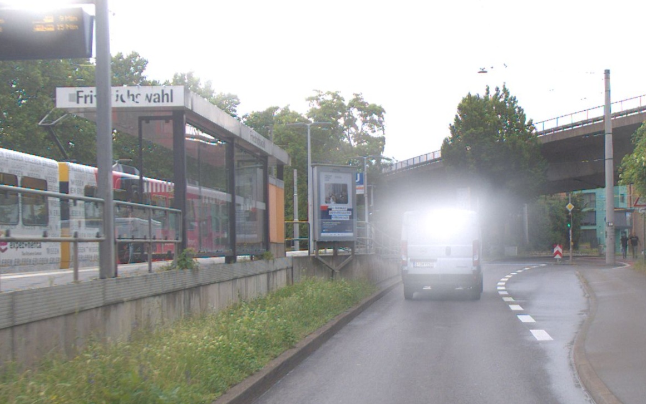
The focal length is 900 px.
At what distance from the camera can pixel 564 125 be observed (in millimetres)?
69673

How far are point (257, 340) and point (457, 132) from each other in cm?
5495

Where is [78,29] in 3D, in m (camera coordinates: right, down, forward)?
(-2.85, -1.92, 10.87)

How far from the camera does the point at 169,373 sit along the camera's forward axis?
8.05 meters

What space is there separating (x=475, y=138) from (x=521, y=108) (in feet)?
23.8

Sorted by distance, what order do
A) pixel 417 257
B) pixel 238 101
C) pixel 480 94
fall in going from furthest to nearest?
pixel 238 101 → pixel 480 94 → pixel 417 257

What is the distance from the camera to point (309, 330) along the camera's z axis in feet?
43.7

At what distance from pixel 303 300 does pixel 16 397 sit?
429 inches

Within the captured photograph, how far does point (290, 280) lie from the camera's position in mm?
23656

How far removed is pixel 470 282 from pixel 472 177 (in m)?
47.3

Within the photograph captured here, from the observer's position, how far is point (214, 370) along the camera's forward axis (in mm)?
8501

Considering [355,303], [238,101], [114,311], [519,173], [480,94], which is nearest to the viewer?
[114,311]

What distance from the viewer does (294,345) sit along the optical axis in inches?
461

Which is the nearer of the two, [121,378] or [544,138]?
[121,378]

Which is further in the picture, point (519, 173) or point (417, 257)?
point (519, 173)

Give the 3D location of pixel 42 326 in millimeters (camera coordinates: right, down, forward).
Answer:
(-2561, 1094, 8378)

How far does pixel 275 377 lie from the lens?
9525 mm

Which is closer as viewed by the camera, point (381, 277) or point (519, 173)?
point (381, 277)

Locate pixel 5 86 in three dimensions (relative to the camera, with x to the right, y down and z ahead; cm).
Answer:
(-1760, -608, 5162)

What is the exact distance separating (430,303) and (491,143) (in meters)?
43.4

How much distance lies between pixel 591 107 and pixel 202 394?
61.5 m

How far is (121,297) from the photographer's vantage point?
10714mm

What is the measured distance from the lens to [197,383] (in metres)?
8.05
